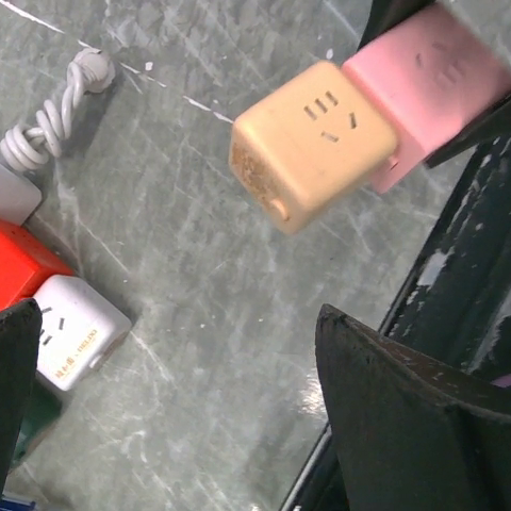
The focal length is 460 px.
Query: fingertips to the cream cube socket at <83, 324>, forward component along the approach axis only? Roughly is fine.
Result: 73mm
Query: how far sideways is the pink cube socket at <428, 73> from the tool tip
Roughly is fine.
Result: right: 112mm
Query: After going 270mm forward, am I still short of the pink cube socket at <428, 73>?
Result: no
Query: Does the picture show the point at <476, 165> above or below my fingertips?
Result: above
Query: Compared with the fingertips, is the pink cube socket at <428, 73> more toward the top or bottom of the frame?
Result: top
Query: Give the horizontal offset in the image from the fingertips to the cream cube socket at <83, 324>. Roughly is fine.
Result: left: 68mm
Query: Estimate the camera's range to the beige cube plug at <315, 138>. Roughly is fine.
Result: 206mm
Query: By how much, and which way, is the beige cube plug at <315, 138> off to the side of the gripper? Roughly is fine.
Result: right: 59mm
